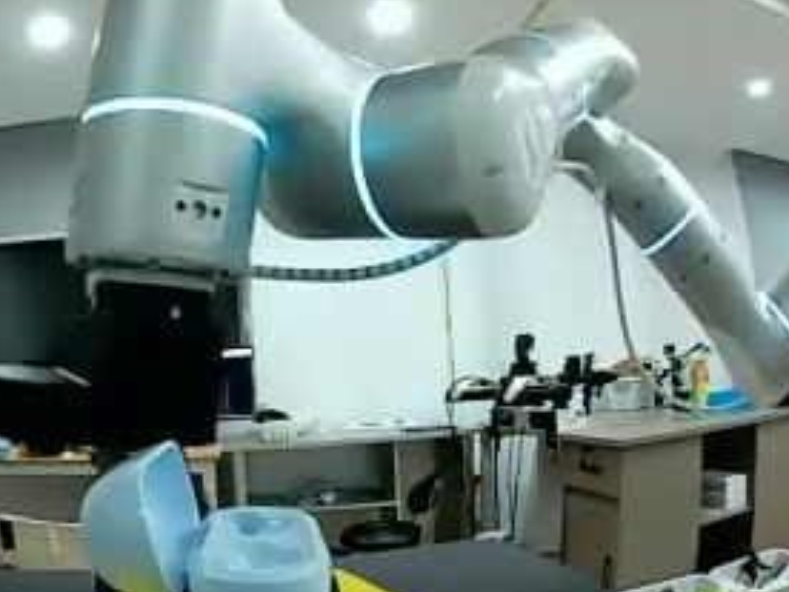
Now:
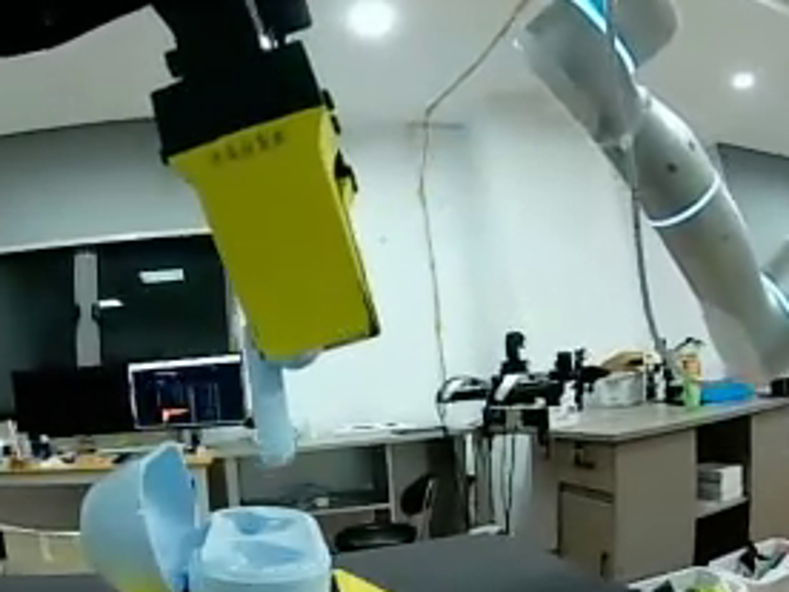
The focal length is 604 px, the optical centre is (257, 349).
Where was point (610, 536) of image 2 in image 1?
[613, 540]
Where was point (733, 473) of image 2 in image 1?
[737, 481]
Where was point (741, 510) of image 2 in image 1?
[744, 519]
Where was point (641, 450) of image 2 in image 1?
[647, 456]
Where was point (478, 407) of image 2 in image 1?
[487, 407]
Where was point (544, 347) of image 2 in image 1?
[553, 351]
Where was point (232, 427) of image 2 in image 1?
[241, 421]
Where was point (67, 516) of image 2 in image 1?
[72, 509]
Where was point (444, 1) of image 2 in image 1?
[462, 1]
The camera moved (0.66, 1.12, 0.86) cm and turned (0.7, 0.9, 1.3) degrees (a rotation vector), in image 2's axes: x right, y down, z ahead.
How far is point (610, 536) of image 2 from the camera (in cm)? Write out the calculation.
In image 1: (613, 540)
Lens distortion: too large to triangulate
Depth: about 155.7 cm
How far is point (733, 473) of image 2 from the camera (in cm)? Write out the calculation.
In image 1: (737, 481)
Lens distortion: too large to triangulate
Depth: about 162.1 cm
